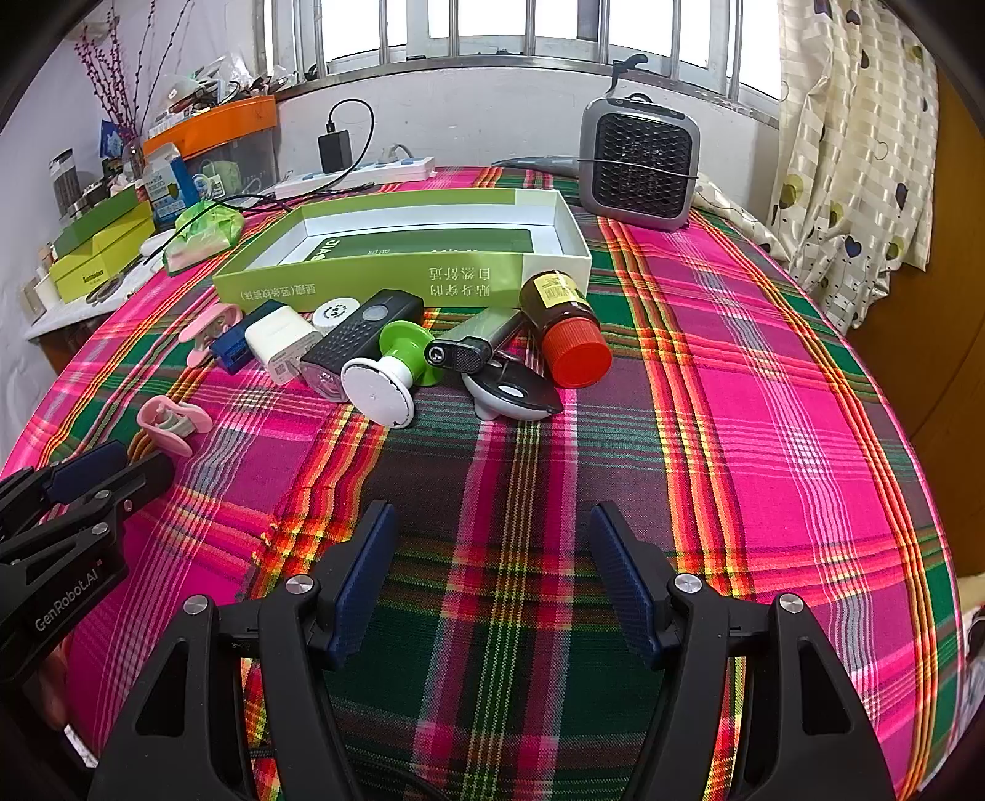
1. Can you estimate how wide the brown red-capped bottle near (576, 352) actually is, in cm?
2.8 cm
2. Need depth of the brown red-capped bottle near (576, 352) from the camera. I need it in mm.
149 mm
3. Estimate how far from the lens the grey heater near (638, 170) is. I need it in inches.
11.1 in
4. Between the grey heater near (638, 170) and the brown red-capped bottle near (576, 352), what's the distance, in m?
0.263 m
